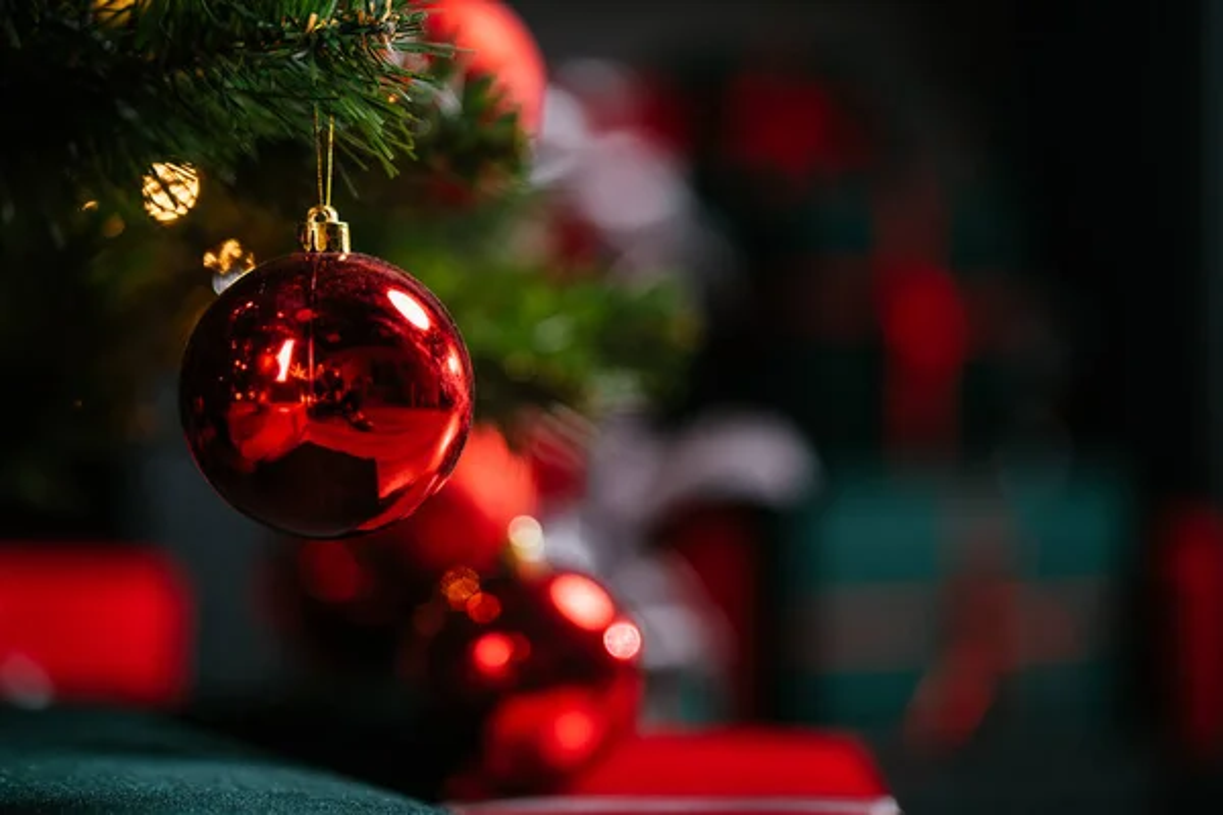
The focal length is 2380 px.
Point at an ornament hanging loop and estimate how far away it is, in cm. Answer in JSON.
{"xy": [325, 214], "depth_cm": 46.7}
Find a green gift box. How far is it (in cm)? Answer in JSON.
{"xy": [956, 583], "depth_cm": 153.9}
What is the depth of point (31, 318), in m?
0.649
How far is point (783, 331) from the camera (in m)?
1.666
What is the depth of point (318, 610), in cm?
71.3
